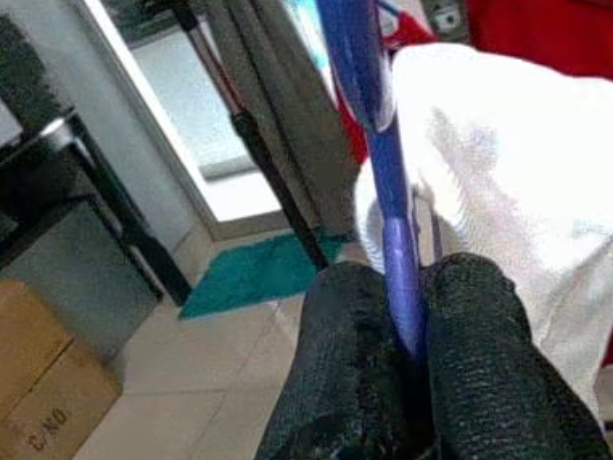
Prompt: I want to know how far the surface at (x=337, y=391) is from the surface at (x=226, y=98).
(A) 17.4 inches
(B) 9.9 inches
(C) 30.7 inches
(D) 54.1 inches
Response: C

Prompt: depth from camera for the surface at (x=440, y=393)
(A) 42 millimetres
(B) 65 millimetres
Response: B

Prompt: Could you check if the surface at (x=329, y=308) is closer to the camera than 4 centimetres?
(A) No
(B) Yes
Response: A

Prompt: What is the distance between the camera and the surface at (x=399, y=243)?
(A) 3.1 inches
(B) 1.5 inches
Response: A

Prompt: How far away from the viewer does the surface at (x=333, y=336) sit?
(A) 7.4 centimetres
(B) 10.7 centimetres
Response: A

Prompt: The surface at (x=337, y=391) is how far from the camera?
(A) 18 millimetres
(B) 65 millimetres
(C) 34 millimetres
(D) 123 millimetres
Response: B

